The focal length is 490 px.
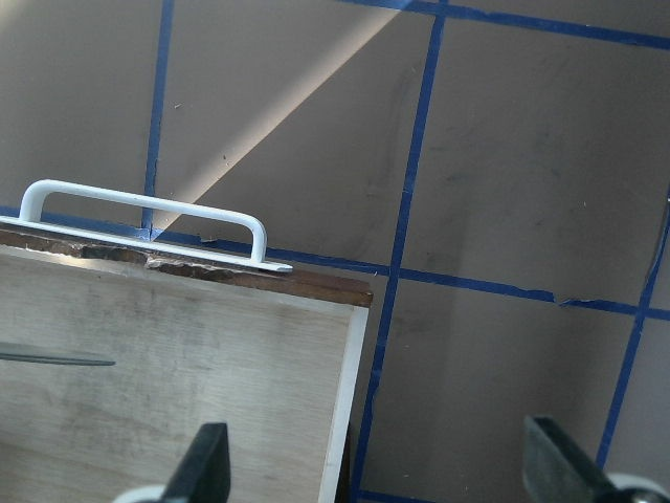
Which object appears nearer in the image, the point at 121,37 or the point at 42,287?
the point at 42,287

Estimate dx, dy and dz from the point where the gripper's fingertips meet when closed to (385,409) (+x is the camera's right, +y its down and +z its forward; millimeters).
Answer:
(37, 97, 324)

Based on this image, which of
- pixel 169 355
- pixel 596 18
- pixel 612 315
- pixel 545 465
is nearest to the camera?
pixel 545 465

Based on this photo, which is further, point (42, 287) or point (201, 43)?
point (201, 43)

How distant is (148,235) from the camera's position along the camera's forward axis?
46.9 centimetres

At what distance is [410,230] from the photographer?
45.4 cm

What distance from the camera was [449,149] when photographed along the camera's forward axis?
17.37 inches

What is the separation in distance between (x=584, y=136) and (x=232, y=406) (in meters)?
0.377

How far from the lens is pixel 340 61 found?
1.424 ft

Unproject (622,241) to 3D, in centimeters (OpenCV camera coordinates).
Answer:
(26.3, -1.1, 44.6)

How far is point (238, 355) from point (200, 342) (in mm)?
30

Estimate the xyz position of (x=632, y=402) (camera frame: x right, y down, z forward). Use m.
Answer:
(0.288, 0.145, 0.470)

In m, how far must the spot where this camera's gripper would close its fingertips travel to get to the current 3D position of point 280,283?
0.149

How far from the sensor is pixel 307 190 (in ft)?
1.489

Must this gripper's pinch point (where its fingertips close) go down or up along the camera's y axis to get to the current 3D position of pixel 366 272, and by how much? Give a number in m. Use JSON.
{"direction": "up", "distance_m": 0.039}

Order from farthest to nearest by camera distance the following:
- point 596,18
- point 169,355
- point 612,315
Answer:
point 612,315 → point 596,18 → point 169,355

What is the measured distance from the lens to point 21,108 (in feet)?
1.496

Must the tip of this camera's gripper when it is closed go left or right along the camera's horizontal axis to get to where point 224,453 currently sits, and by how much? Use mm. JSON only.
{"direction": "left", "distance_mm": 45}

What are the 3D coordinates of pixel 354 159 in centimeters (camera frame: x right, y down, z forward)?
(1.6, -8.6, 44.7)

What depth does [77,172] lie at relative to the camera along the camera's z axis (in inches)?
18.23

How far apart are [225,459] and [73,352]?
279 mm

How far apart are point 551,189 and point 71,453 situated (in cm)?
45.6

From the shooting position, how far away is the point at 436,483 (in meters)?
0.494

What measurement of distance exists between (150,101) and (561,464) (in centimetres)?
44.4

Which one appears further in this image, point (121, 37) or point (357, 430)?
point (357, 430)

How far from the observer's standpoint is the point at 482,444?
1.589 feet

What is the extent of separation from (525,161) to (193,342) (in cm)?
32.4
